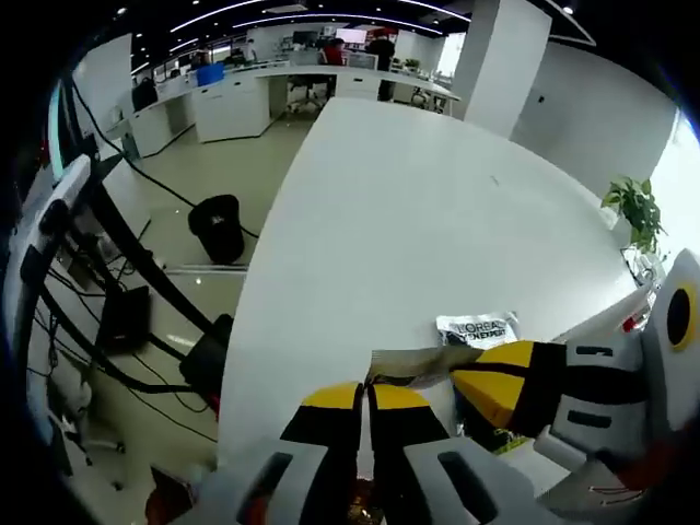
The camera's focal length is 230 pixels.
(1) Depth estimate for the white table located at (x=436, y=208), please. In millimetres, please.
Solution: The white table located at (x=436, y=208) sits about 336 millimetres away.
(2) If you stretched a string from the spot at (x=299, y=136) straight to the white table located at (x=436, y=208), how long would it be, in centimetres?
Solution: About 231.7 centimetres apart.
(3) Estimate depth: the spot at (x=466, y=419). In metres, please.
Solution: Roughly 0.167 metres from the viewpoint.
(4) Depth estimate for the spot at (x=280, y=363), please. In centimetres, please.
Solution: Somewhere near 18.3 centimetres.
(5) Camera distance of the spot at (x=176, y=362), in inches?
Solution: I'd estimate 30.4 inches.
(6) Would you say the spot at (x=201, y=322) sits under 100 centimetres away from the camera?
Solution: yep
